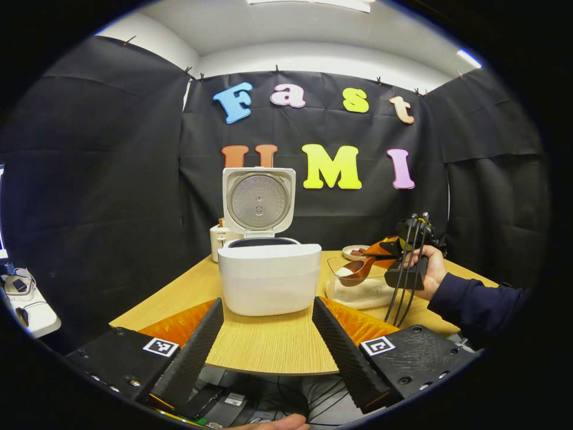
1. Length of the straight line joining the white rice cooker at (269, 277) and the small white container at (218, 239)?
around 42.0 cm
2. What's the range from the camera to pixel (117, 151)?
around 55.5 cm
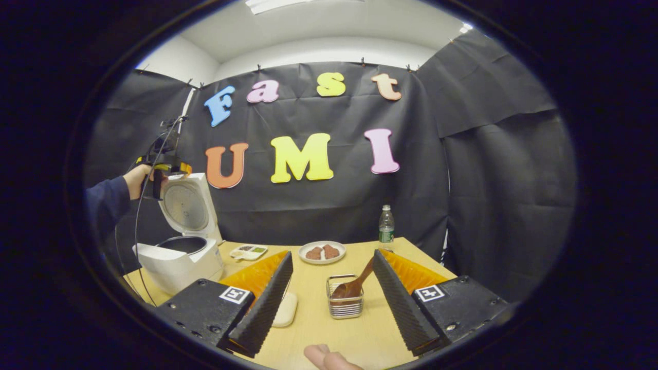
3. Length of the straight line joining the wooden spoon at (354, 285) and the small sauce tray at (247, 251)?
around 58.9 cm
4. What's the range from the camera to pixel (266, 208)?
around 88.5 cm
